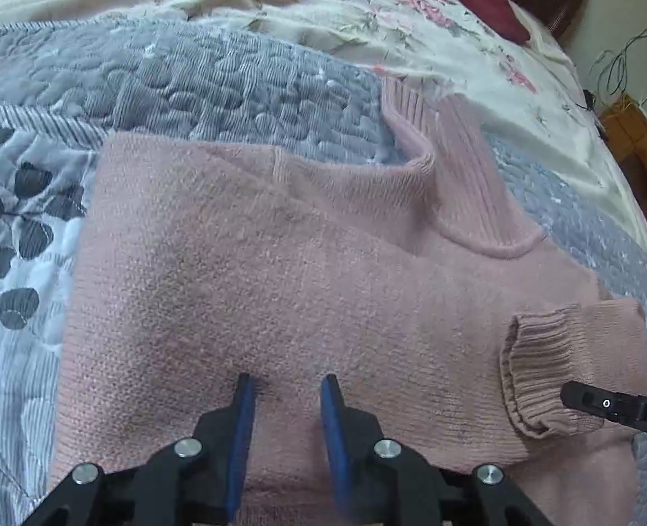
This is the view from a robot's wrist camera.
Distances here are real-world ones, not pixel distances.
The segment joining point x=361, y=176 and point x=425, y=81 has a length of 0.199 meters.
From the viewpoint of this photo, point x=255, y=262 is 0.142 meters away.
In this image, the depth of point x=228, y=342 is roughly 0.121 meters.
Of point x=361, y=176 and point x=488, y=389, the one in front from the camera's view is point x=488, y=389.
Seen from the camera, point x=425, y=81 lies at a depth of 0.313 meters.
